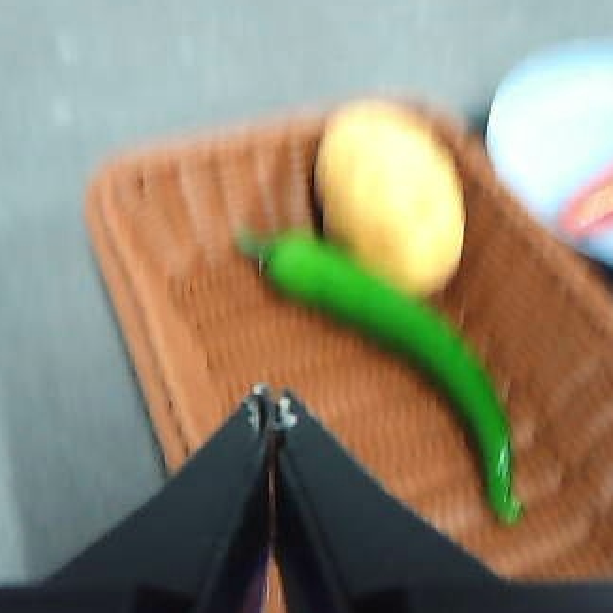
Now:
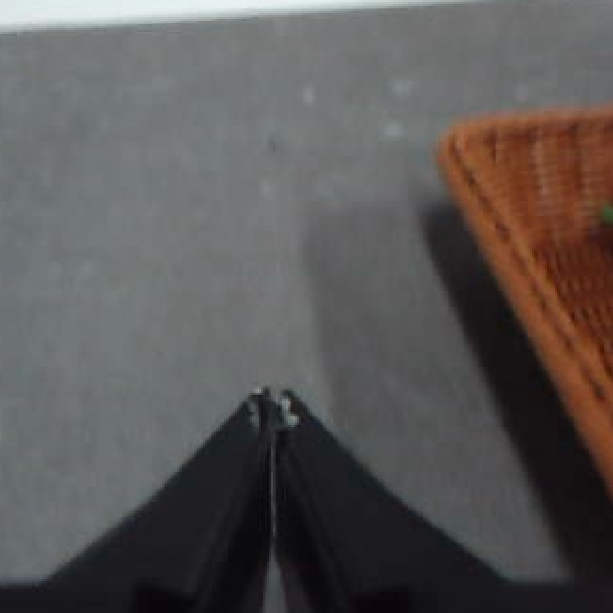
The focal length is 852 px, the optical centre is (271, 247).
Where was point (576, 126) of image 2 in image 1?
[214, 158]
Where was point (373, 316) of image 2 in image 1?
[46, 362]
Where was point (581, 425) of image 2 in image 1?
hidden
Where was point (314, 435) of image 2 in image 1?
on the gripper
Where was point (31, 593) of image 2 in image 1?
on the gripper
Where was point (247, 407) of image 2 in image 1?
on the gripper
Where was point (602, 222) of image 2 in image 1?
[245, 234]
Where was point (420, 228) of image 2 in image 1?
[89, 245]
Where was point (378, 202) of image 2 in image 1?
[48, 214]
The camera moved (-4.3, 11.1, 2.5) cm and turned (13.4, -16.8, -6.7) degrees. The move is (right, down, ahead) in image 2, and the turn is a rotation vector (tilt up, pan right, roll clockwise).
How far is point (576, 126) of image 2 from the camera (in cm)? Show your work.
Match in image 1: (214, 158)
Lens distortion: small
With the camera's turn undone = (214, 158) rotated by (-13.4, 16.8, 6.7) degrees = (467, 368)
Parallax in y = 368 - 126 = 242 px
Pixels from centre = 368 - 247 = 121 px
Depth = (focal length × move down - pixels from centre × move ahead) / parallax = (852 × 11.1 - 121 × 2.5) / 242 = (9457.2 - 302.5) / 242 = 9154.7 / 242 = 37.8 cm
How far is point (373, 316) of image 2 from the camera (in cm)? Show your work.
Match in image 1: (46, 362)
Lens distortion: small
With the camera's turn undone = (46, 362) rotated by (-13.4, 16.8, 6.7) degrees = (272, 554)
Parallax in y = 554 - 316 = 238 px
Pixels from centre = 554 - 247 = 307 px
Depth = (focal length × move down - pixels from centre × move ahead) / parallax = (852 × 11.1 - 307 × 2.5) / 238 = (9457.2 - 767.5) / 238 = 8689.7 / 238 = 36.5 cm
